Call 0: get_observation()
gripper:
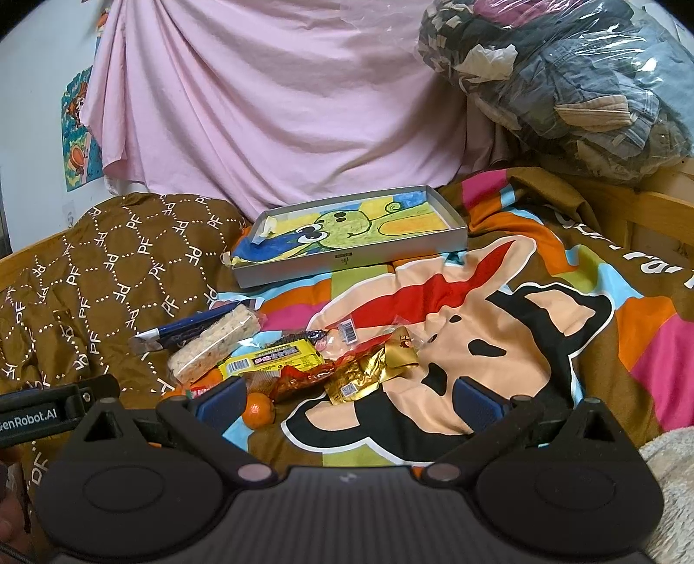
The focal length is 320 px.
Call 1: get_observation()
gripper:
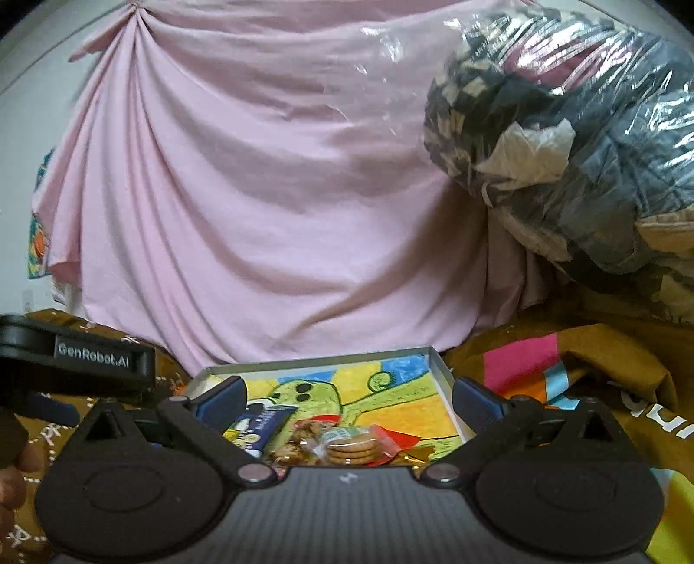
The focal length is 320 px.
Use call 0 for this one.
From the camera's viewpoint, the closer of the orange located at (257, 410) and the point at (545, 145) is the orange located at (257, 410).
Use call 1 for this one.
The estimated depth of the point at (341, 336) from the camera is 48.7cm.
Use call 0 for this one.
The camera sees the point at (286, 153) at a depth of 63.5cm.
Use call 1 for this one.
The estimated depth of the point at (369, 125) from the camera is 49.7cm.
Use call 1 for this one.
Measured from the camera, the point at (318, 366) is 47.7cm away.
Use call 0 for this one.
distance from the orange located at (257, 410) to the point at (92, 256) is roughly 44.4cm
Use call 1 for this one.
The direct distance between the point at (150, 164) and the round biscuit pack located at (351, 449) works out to 60.6cm.
